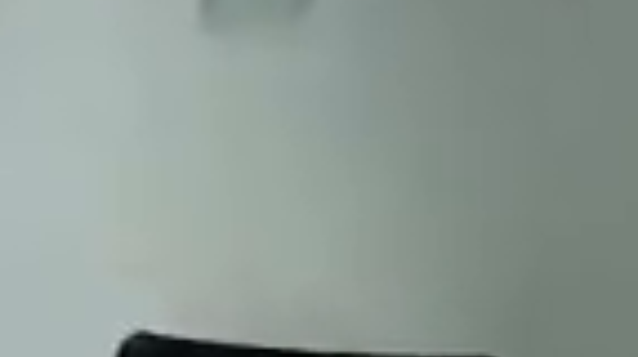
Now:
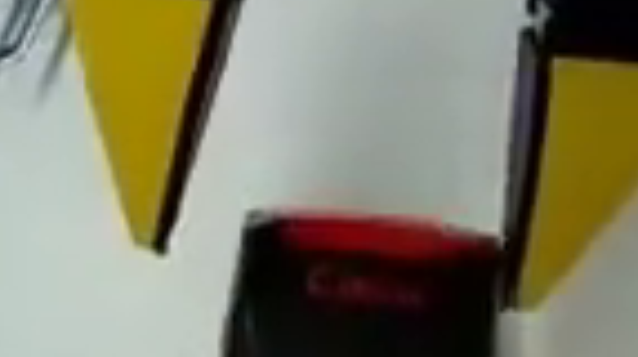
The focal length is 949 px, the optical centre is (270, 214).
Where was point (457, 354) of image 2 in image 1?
moved
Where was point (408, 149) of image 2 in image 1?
out of view
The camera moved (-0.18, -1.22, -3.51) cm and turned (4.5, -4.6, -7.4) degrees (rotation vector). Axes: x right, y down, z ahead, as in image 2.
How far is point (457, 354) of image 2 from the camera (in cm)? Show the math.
Match in image 1: it moved, so can't triangulate
Depth by eye ≈ 16.7 cm
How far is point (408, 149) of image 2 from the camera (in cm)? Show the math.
Match in image 1: out of view, so can't triangulate
Depth by eye ≈ 22.0 cm
